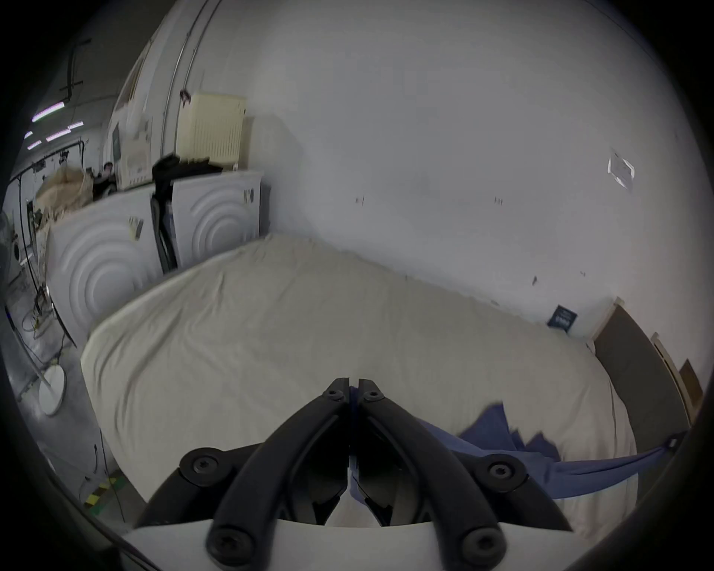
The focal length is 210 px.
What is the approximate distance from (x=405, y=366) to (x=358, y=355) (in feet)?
0.386

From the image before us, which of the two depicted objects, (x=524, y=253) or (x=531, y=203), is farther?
(x=524, y=253)

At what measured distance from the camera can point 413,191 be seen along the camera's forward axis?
0.895 m

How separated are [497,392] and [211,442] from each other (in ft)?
2.133

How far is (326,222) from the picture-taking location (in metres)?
1.141

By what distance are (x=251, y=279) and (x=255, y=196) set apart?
2.199 feet

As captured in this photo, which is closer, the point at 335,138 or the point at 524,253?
the point at 524,253

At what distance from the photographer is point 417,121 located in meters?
0.740

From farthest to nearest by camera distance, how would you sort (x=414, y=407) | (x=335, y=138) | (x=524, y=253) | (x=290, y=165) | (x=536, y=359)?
1. (x=290, y=165)
2. (x=335, y=138)
3. (x=524, y=253)
4. (x=536, y=359)
5. (x=414, y=407)

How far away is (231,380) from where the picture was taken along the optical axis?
14.08 inches

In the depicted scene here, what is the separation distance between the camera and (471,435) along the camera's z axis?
329 millimetres

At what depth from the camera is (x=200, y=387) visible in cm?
32.0

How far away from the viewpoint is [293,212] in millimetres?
1202

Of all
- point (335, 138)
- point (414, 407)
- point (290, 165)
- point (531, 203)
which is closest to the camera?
point (414, 407)

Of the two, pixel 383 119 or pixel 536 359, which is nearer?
pixel 536 359

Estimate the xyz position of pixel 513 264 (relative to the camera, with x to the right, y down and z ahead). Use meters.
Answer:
(0.742, -0.106, 0.832)

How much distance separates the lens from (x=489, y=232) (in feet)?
2.707

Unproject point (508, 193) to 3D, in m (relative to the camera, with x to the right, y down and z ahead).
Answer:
(0.664, -0.408, 0.718)

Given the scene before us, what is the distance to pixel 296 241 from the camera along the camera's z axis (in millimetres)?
1025

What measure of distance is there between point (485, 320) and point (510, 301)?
33.1cm

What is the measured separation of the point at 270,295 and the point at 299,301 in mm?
98

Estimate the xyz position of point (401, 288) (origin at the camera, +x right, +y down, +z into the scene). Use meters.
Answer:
(0.174, 0.008, 0.817)

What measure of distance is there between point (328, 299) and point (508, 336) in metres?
0.677
